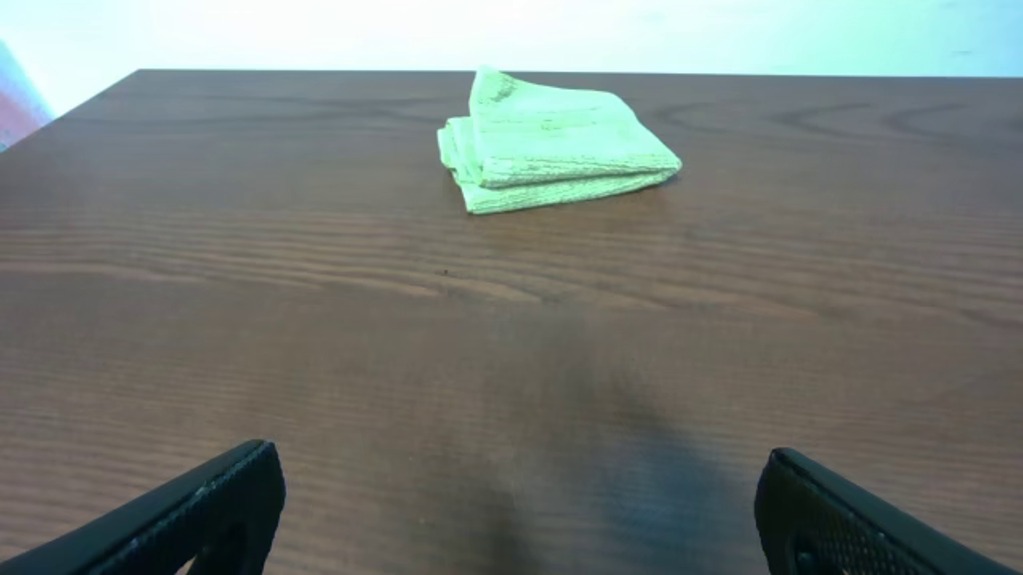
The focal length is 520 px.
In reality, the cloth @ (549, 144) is 0.153 metres wide.
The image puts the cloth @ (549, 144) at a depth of 0.378 metres.
